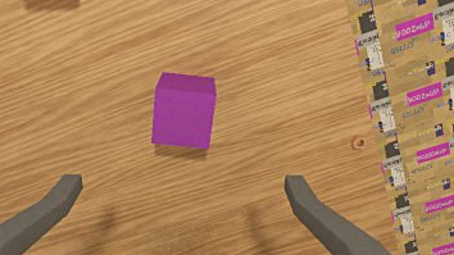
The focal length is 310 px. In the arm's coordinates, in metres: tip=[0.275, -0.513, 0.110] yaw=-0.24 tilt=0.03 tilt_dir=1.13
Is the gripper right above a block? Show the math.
Block: at (184, 110)
Going straight down, the gripper lands at: (190, 110)
Error right in the picture ≈ -0.005 m
Error up in the picture ≈ -0.001 m
Picture right, in the arm's axes = (cos(yaw), sin(yaw)) = (cos(-0.24), sin(-0.24)) = (0.971, -0.238)
Picture up, in the arm's axes = (-sin(yaw), cos(yaw)) = (0.238, 0.971)
Move = error right × picture right + error up × picture up = -0.005 × (0.971, -0.238) + (-0.001) × (0.238, 0.971) = (-0.005, 0.000) m
Target = tip + move = (0.275, -0.513) + (-0.005, 0.000) = (0.270, -0.513) m
Length of the move = √((-0.005)² + 0.000²) = 0.005 m
Lined up (within 0.02 m)? 0.005 < 0.02, so yes
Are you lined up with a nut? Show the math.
Nut: at (357, 139)
Going straight down, the gripper lands at: (190, 110)
Error right in the picture ≈ 0.173 m
Error up in the picture ≈ -0.050 m
Picture right, in the arm's axes = (cos(yaw), sin(yaw)) = (cos(-0.24), sin(-0.24)) = (0.971, -0.238)
Picture up, in the arm's axes = (-sin(yaw), cos(yaw)) = (0.238, 0.971)
Move = error right × picture right + error up × picture up = 0.173 × (0.971, -0.238) + (-0.050) × (0.238, 0.971) = (0.156, -0.090) m
Target = tip + move = (0.275, -0.513) + (0.156, -0.090) = (0.431, -0.603) m
Length of the move = √(0.156² + (-0.090)²) = 0.180 m
Lined up (within 0.02 m)? 0.180 ≥ 0.02, so no
